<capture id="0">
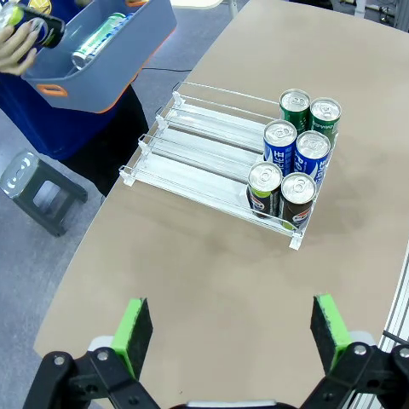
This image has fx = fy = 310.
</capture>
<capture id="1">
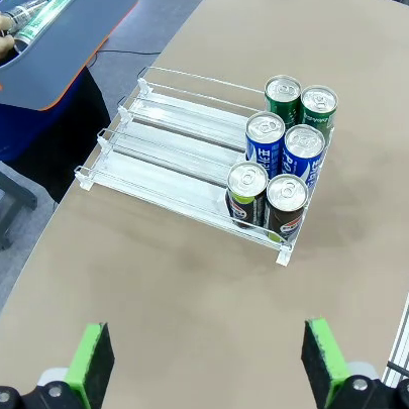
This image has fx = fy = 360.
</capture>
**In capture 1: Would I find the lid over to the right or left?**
right

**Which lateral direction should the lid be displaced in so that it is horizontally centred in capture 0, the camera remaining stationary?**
left

